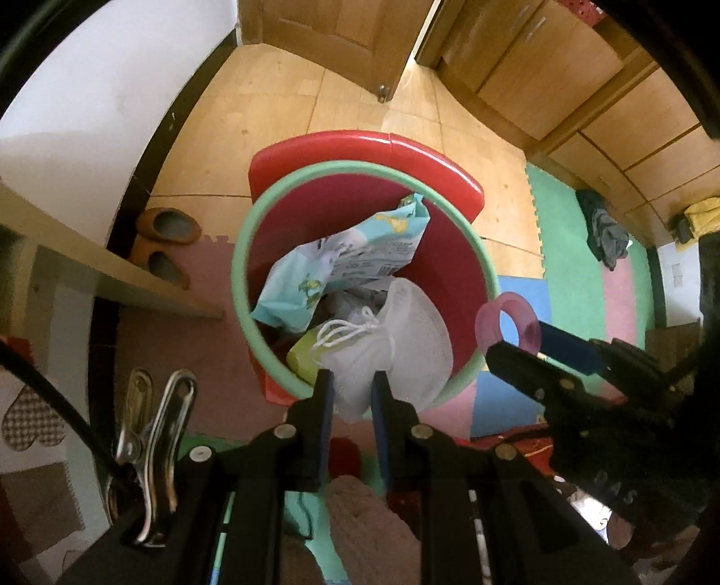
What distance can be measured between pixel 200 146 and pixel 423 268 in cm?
85.7

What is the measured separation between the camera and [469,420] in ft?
2.385

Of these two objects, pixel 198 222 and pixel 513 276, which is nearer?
pixel 198 222

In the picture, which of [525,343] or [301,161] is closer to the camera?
[525,343]

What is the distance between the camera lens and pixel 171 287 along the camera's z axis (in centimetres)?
37.5

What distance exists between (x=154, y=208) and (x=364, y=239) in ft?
2.458

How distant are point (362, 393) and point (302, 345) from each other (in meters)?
0.117

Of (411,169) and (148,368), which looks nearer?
(411,169)

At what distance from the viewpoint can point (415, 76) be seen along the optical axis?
910 millimetres

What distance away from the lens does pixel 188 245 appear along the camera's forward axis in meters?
0.675

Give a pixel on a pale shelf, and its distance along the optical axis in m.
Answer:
[113, 270], 0.216 m

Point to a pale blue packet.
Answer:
[360,257]

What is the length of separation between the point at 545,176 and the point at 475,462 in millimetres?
1441

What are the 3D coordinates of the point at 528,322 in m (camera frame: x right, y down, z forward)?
(0.109, 0.009, 0.141)

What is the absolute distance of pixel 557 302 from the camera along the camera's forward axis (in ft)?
2.789

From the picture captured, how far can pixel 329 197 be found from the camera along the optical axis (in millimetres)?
276

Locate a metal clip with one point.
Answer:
(153, 432)

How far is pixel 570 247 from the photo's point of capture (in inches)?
35.97

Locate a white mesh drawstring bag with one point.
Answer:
[396,342]

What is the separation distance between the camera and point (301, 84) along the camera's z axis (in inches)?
32.06

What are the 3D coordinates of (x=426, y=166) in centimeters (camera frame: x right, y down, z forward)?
(8.9, -15.9, 27.4)
